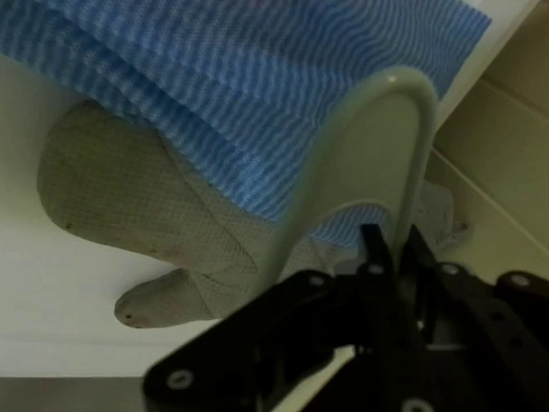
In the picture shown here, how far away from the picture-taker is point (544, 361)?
0.254 ft

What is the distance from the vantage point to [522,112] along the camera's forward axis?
0.364 metres

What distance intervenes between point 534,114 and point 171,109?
12.37 inches

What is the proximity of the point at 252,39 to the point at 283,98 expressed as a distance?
0.034m

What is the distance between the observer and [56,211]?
0.260 metres

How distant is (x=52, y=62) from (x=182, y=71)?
0.057m

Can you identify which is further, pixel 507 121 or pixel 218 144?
pixel 507 121

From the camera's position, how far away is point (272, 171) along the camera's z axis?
256 millimetres

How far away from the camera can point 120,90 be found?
0.211m

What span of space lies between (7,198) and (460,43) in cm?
31.5

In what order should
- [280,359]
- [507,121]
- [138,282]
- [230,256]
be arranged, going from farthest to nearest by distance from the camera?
[507,121] → [138,282] → [230,256] → [280,359]

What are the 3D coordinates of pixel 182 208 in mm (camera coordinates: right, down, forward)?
(-58, 2, 272)

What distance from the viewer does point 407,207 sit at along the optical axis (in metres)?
0.160

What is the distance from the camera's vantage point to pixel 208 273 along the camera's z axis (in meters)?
0.320

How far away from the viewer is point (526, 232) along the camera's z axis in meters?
0.341

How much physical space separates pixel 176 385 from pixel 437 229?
1.035ft

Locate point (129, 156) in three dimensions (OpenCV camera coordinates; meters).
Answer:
(-0.080, -0.028, 0.241)

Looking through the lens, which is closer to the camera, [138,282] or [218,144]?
[218,144]

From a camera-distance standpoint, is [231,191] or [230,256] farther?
[230,256]

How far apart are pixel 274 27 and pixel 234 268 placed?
17.6 cm

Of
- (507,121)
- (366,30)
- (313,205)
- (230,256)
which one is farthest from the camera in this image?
(507,121)

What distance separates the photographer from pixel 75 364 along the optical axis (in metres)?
0.385

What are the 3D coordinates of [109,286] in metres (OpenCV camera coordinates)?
(-0.128, 0.063, 0.341)
